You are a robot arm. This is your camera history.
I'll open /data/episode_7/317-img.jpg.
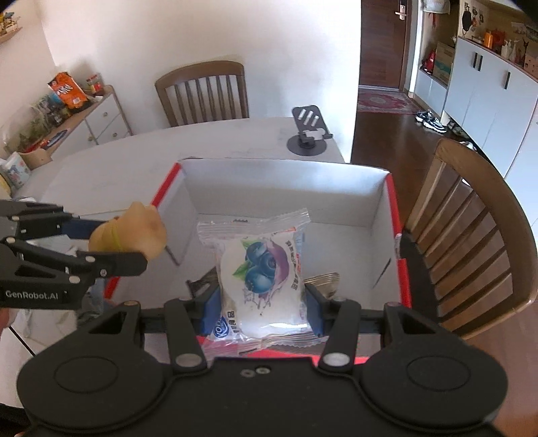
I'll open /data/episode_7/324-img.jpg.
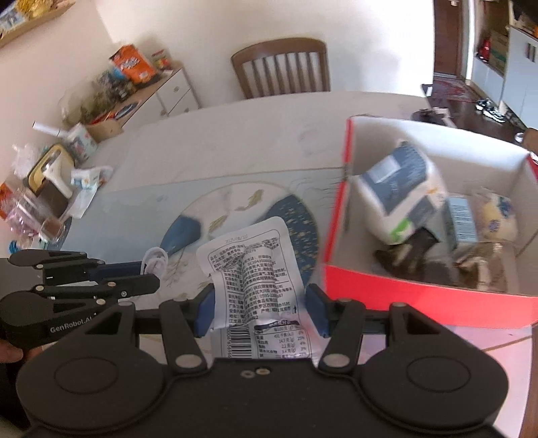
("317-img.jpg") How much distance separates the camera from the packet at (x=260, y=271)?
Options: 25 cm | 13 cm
13 cm

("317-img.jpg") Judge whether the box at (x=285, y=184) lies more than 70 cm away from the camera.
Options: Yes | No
No

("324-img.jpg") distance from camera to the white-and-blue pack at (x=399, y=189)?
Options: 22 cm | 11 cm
22 cm

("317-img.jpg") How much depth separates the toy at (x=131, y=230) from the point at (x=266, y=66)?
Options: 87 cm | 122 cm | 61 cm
87 cm

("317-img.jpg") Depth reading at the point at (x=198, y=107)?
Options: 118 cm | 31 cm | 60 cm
118 cm

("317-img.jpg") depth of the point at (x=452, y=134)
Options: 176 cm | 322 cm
176 cm

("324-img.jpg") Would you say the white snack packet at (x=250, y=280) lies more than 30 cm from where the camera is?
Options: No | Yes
No

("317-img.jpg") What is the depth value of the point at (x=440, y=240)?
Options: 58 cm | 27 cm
58 cm

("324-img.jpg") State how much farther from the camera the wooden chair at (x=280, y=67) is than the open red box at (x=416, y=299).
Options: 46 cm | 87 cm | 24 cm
87 cm

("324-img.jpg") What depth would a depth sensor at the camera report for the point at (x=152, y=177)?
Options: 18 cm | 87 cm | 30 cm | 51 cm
51 cm

